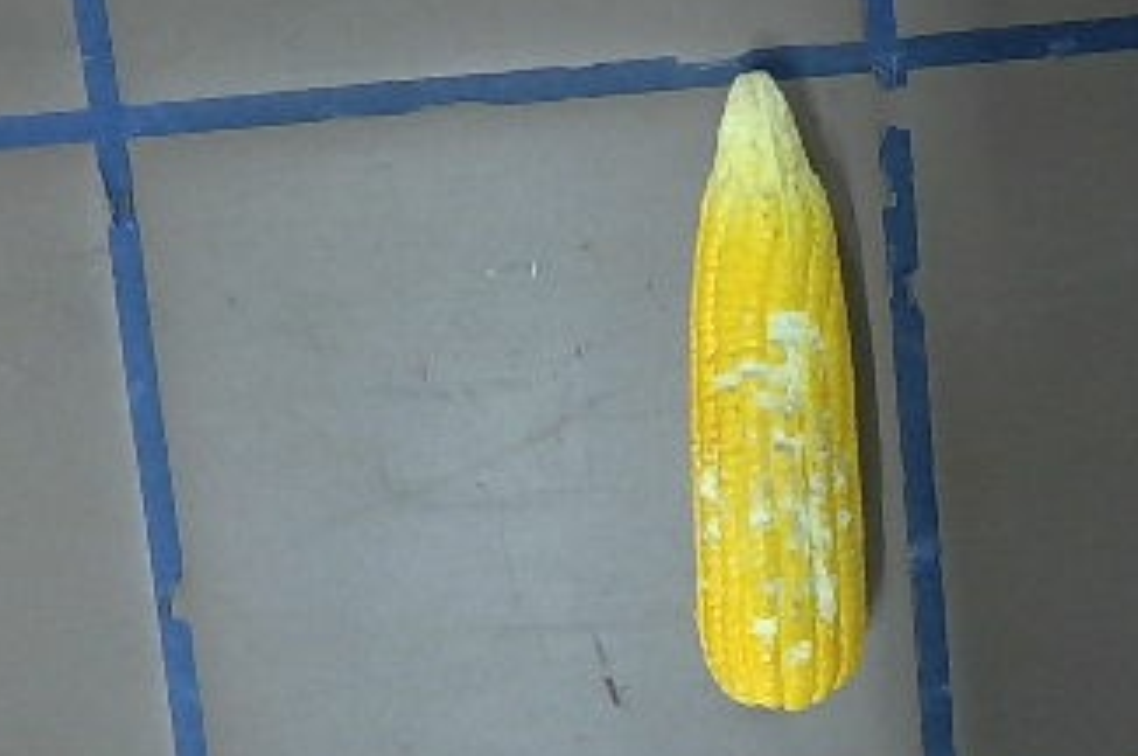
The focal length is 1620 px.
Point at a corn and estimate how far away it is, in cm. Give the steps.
Pixel: (772, 344)
Opposite edges: (758, 74), (786, 707)
Apparent size = √((786 − 758)² + (707 − 74)²) = 634 px
Real size ≈ 17.9 cm
Distance from the camera = focal length × real size / apparent size = 1620 × 17.9 / 634 = 45.7 cm
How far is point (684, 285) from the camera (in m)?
0.49
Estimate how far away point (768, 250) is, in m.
0.45
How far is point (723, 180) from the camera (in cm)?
45.6
